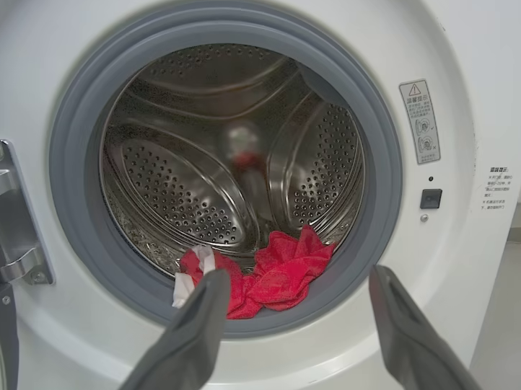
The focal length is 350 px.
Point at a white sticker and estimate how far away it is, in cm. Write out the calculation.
Pixel: (414, 89)
Edge pixels: (412, 81), (431, 162)
Size in pixels = √((431 - 412)² + (162 - 81)²) = 83 px
True size ≈ 8.2 cm
Depth = focal length · true size / size in pixels = 350 · 8.2 / 83 = 34.6 cm
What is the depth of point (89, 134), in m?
0.300
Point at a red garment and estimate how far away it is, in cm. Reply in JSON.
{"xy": [292, 261], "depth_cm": 44.5}
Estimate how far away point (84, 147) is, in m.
0.304
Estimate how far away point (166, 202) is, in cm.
71.6
